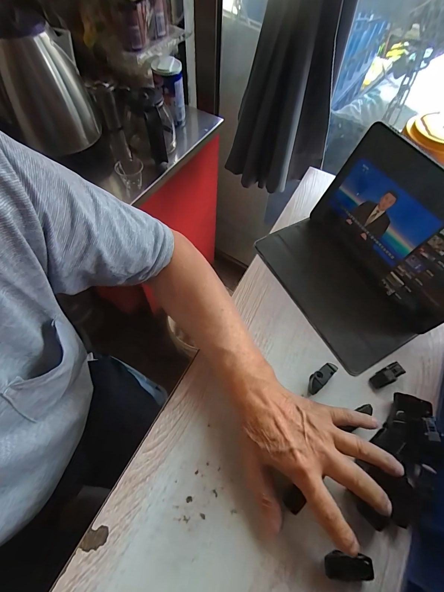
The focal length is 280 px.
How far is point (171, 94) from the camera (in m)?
0.608
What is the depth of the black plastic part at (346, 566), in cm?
27.6
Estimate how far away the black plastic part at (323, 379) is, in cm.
36.4
